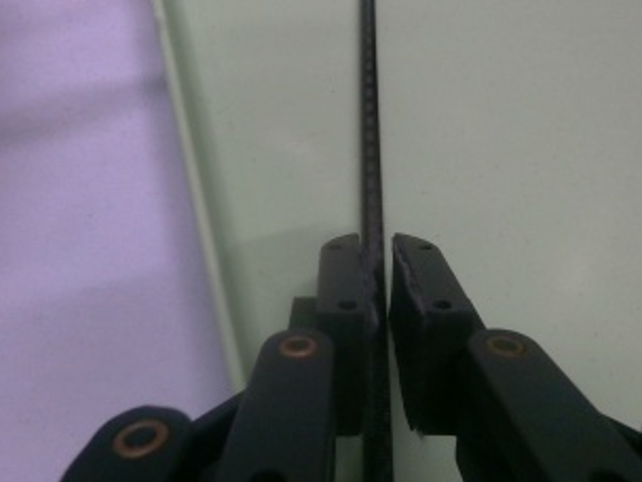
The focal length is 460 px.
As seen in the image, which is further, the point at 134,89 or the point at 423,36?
the point at 423,36

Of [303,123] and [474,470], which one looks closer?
[474,470]

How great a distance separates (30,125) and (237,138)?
0.165 feet

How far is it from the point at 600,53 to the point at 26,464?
0.692ft

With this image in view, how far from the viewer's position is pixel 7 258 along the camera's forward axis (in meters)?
0.103

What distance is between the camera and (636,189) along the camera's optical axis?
14.6 cm

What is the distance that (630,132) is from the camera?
0.155 metres

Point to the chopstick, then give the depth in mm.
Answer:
(370,119), 134 mm

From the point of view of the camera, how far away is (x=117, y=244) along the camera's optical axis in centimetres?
10.9

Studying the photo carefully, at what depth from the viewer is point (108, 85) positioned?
124 mm

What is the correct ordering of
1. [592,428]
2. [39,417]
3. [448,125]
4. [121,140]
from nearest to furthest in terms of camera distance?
1. [592,428]
2. [39,417]
3. [121,140]
4. [448,125]

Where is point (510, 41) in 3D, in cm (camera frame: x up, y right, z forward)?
(7.0, 6.6, 15.8)

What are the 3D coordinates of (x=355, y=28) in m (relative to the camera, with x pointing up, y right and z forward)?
(0.068, 0.011, 0.146)

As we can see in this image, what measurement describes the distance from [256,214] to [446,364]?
2.46 inches

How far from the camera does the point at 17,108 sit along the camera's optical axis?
4.55 inches

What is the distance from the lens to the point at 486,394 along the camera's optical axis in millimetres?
61

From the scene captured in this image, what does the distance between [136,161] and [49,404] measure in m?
0.059

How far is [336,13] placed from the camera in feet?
0.482
